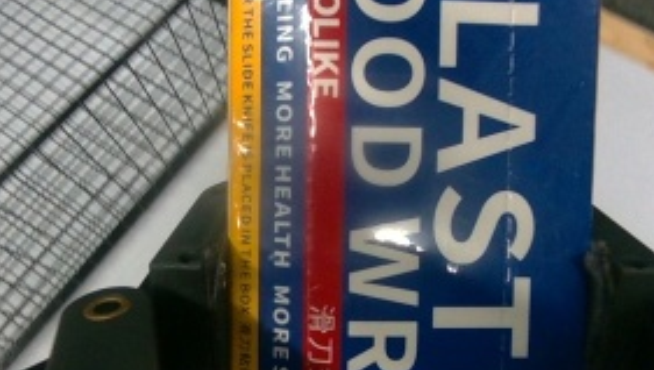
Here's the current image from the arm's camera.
> What's the depth of the point at [8, 43] in this frame?
34 cm
> What depth would a depth sensor at the camera report for the plastic wrap box @ [424, 194]? It may not be in the frame, in which case answer "N/A".
6 cm
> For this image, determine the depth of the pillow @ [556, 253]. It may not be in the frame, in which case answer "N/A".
N/A
> Work out how far the point at [448, 43] is from the camera's viewpoint.
6 cm
